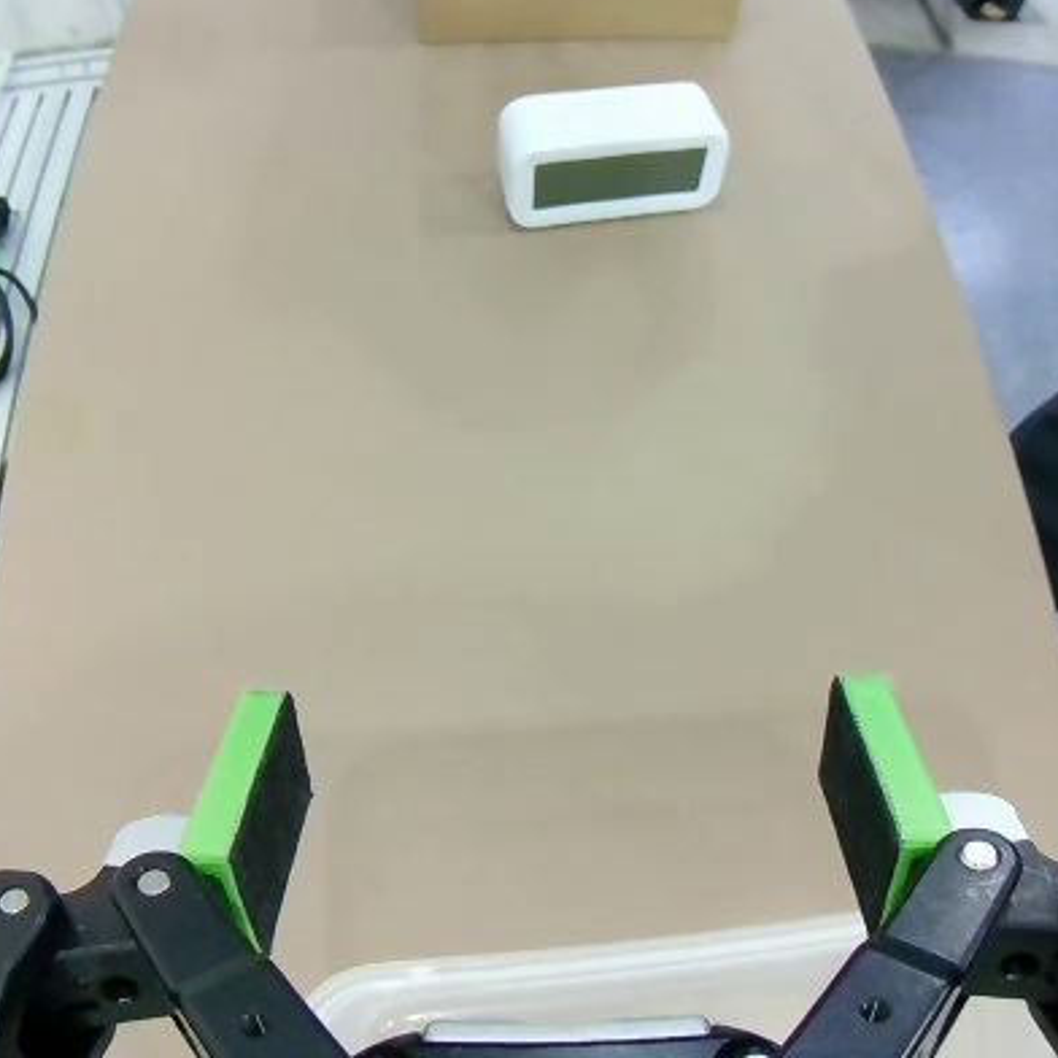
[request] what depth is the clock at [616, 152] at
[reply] 56.6 centimeters
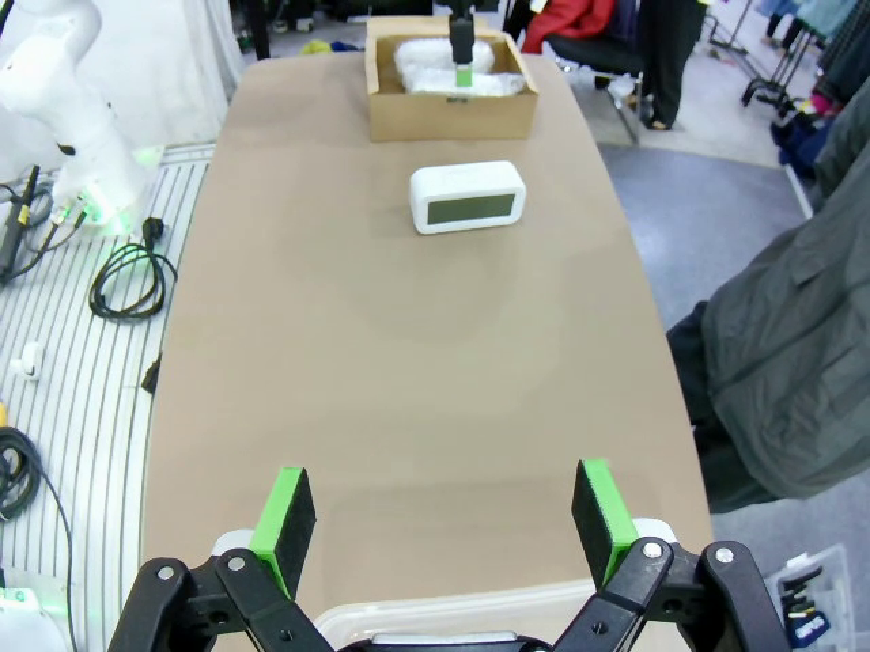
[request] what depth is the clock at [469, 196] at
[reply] 56.6 centimeters
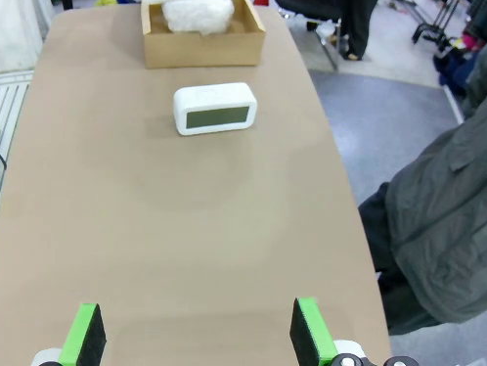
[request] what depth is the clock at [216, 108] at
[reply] 56.6 centimeters
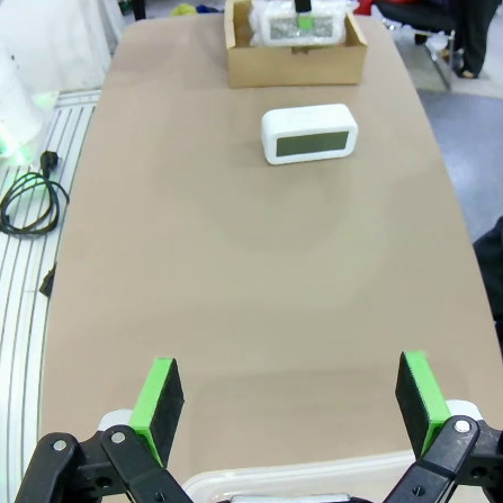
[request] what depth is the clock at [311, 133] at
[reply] 56.6 centimeters
